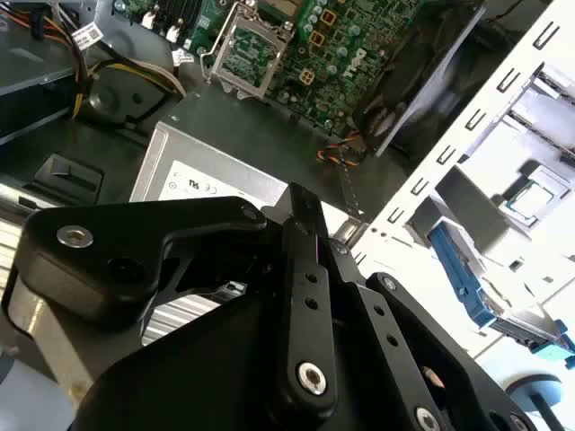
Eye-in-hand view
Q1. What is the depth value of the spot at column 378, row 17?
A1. approx. 0.297 metres

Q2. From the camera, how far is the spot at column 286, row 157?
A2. approx. 0.256 metres

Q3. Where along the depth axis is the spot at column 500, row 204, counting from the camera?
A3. approx. 0.386 metres

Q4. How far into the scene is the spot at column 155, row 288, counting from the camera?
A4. approx. 0.070 metres

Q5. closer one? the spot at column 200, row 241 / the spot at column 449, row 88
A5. the spot at column 200, row 241

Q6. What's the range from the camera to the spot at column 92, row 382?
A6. approx. 0.057 metres

